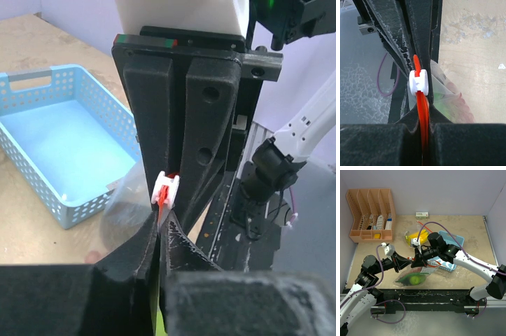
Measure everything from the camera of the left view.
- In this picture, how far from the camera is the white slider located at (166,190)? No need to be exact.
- The depth is 6 inches.
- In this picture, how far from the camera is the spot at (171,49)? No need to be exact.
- The depth is 5 inches.
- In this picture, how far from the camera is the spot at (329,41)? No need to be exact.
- The depth is 24 inches.
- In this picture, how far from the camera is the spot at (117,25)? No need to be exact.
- The depth is 31 inches.
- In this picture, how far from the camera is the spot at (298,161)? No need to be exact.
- The depth is 19 inches.
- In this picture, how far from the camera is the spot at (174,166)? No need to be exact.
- The depth is 6 inches.
